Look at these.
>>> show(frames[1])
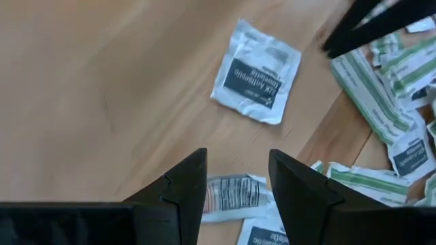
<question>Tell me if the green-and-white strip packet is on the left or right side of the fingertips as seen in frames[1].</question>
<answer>Right.</answer>
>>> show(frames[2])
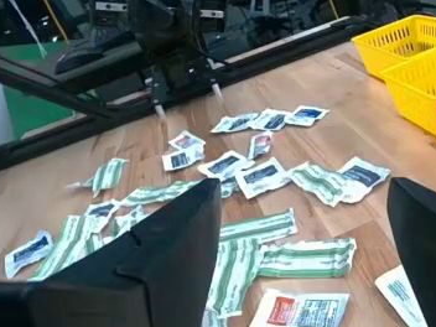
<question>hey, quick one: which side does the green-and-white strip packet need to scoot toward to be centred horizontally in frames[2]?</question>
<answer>Left.</answer>
